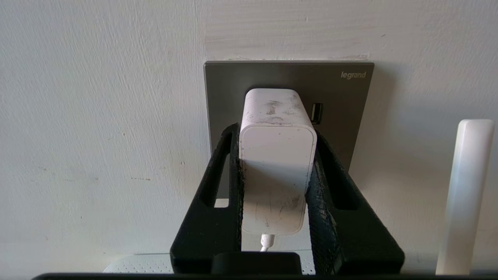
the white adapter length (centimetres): 7.1
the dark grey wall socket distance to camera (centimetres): 13.8
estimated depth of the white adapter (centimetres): 10.1
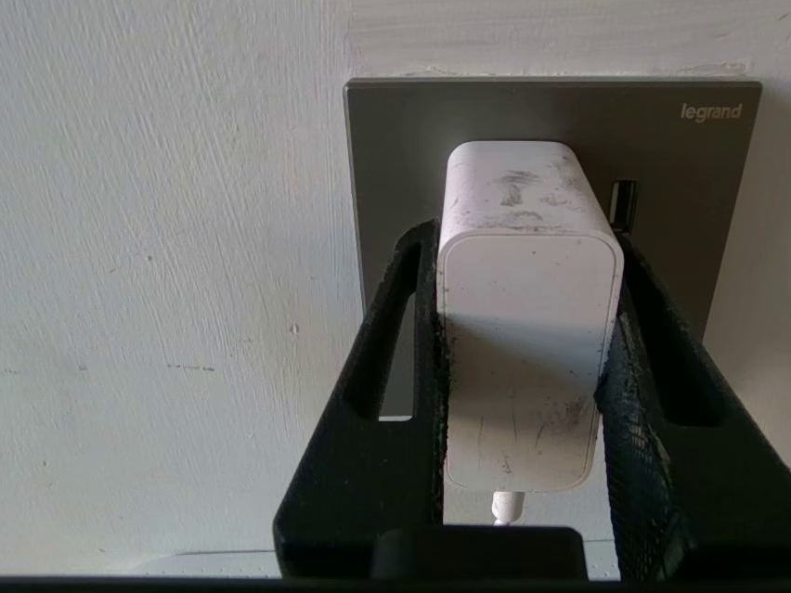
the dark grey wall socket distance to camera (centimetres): 12.9
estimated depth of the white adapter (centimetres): 9.8
